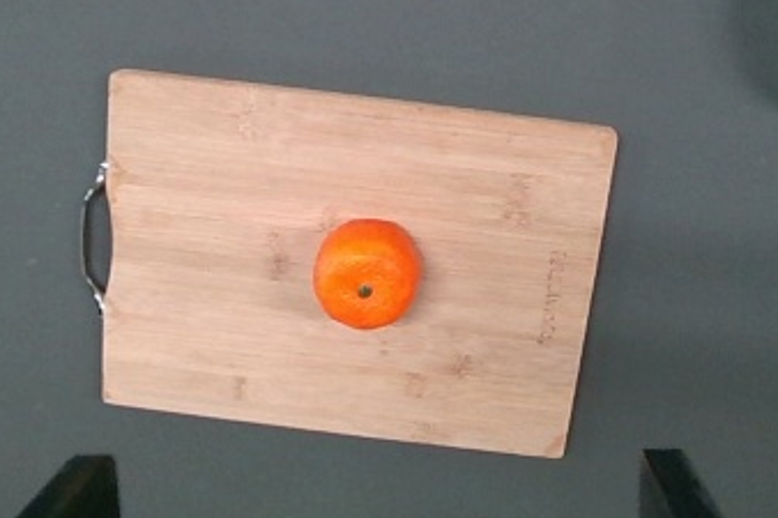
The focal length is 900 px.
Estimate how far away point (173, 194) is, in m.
0.593
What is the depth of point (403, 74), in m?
0.582
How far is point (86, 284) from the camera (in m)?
0.620
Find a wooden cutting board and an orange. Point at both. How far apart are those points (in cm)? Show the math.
Wooden cutting board: at (231, 176), depth ≈ 58.9 cm
Orange: at (369, 265), depth ≈ 54.7 cm
Gap across the image ≈ 10.9 cm
Depth gap = 58.9 − 54.7 = 4.2 cm
Distance = √(gap across the image² + depth gap²) = √(10.9² + 4.2²) = 11.7 cm
